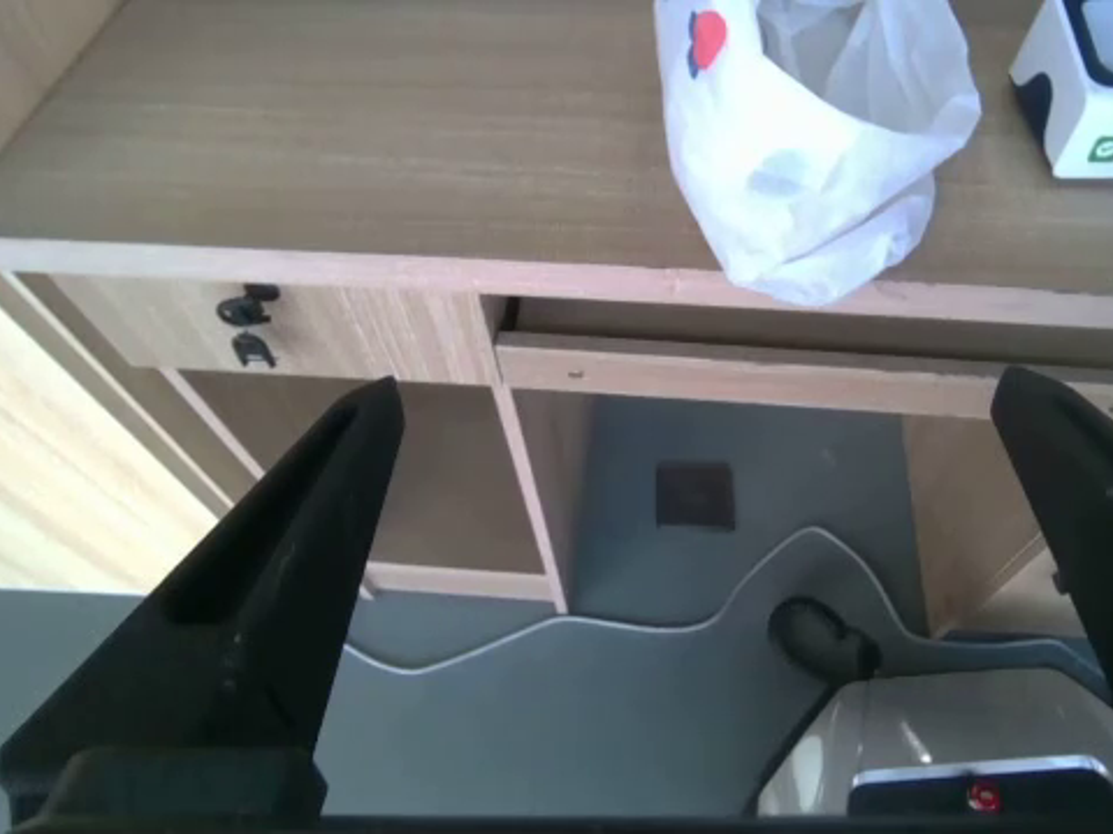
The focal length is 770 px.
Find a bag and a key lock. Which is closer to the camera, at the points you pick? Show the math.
Bag: pixel (810, 116), depth: about 34.3 cm
Key lock: pixel (246, 313), depth: about 49.6 cm
Comparison: 34.3 < 49.6
Closer: bag
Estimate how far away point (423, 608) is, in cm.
107.8
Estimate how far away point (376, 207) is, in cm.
47.7
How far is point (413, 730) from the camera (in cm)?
99.1
